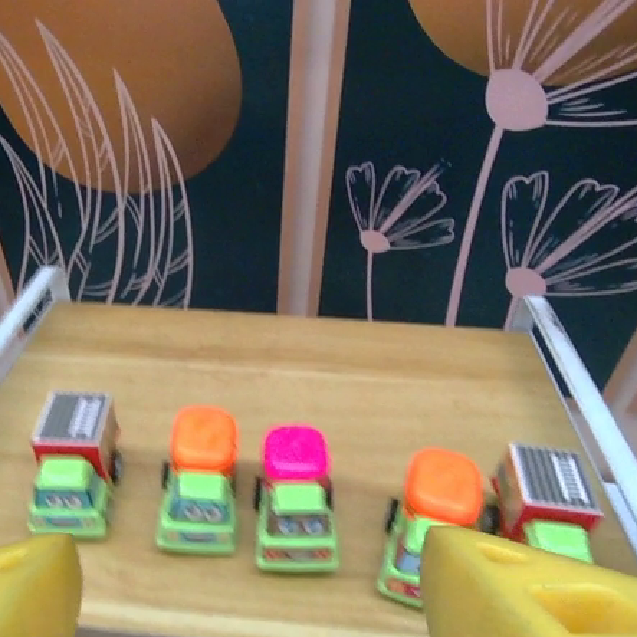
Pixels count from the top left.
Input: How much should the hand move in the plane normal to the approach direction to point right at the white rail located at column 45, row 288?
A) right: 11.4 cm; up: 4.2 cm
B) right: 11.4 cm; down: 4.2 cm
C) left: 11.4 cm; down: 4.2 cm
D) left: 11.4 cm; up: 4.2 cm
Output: C
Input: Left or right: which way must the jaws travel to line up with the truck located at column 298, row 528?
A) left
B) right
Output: B
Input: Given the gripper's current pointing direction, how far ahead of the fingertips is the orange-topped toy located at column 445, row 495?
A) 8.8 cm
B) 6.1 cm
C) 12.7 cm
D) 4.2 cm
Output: A
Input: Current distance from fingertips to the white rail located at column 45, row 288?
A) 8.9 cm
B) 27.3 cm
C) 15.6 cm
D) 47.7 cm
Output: B
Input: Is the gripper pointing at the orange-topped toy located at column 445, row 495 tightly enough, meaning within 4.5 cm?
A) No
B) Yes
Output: A
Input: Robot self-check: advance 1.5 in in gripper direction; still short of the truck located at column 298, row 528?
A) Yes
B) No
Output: A
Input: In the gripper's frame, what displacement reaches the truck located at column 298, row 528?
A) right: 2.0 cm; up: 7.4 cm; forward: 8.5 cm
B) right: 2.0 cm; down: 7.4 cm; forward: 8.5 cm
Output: B
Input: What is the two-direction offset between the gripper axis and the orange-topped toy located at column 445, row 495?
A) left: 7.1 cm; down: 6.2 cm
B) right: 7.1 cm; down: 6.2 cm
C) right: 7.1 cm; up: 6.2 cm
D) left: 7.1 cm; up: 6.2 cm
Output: B
